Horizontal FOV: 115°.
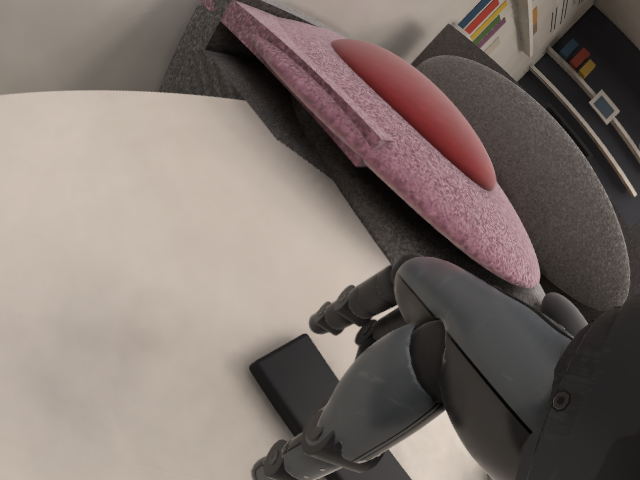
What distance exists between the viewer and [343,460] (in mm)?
88

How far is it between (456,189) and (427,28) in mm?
1159

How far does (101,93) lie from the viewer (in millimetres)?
295

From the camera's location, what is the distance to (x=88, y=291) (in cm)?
18.1

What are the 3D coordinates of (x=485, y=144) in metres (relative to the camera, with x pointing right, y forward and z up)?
(0.545, 0.916, 0.314)

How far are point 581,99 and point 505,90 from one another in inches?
104.91

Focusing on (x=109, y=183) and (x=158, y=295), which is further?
(x=109, y=183)

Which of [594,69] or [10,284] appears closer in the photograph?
[10,284]

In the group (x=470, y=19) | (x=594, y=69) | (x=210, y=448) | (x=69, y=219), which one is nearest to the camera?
(x=210, y=448)

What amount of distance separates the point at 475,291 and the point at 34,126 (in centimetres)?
37.6

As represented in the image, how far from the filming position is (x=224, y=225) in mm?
301

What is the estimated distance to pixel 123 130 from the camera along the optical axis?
0.942 ft

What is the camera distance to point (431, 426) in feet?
0.97

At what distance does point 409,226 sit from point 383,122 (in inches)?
6.42

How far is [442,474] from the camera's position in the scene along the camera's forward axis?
25.7 centimetres

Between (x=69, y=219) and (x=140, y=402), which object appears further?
(x=69, y=219)

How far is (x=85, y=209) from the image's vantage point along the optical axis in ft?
0.70

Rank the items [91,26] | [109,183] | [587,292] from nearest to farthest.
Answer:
1. [109,183]
2. [91,26]
3. [587,292]

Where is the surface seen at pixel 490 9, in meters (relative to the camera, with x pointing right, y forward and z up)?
(0.908, 1.206, 1.227)

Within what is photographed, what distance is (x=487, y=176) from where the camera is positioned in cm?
49.1

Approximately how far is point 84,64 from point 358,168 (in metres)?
0.66

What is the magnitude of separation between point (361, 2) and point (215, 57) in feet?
2.03

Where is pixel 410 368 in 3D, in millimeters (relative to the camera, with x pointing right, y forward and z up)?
(24, 77, -34)
